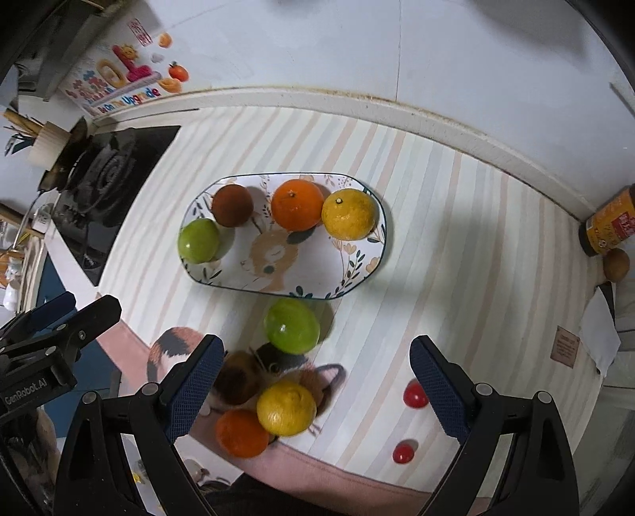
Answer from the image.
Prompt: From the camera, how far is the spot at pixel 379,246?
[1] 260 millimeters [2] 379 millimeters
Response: [1]

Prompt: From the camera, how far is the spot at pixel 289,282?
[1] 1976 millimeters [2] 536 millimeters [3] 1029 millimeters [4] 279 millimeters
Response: [4]

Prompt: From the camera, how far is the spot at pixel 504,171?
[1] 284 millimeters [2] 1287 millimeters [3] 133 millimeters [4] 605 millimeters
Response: [1]

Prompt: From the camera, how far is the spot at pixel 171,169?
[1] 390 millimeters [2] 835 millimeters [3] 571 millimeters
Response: [1]

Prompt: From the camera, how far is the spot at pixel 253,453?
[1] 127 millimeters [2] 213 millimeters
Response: [2]

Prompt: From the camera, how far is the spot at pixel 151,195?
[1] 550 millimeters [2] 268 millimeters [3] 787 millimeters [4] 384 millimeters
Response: [4]

